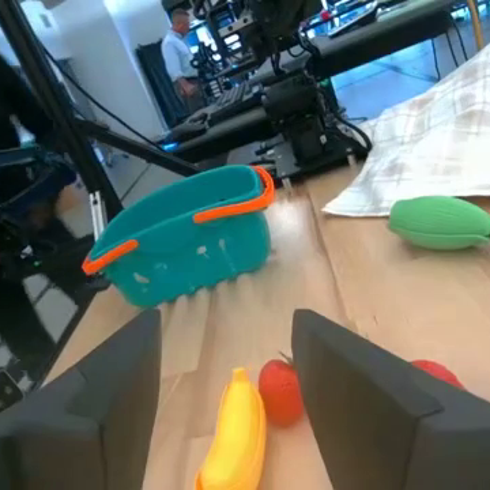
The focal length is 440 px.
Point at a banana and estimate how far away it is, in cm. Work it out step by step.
Pixel: (241, 448)
Endpoints: (216, 428), (264, 443)
Size in pixels = sqrt((264 - 216)^2 + (443 - 428)^2) = 50 px
True size: about 3.2 cm
Distance from the camera = focal length * true size / size in pixels = 440 * 3.2 / 50 = 28.2 cm
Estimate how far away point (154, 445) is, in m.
0.339
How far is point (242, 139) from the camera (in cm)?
108.3
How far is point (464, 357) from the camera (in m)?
0.294
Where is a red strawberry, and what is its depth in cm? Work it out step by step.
Pixel: (278, 379)
Endpoints: (272, 360), (288, 424)
Size in pixels = sqrt((288 - 272)^2 + (424 - 360)^2) = 66 px
True size: about 4.4 cm
Distance from the camera = focal length * true size / size in pixels = 440 * 4.4 / 66 = 29.3 cm
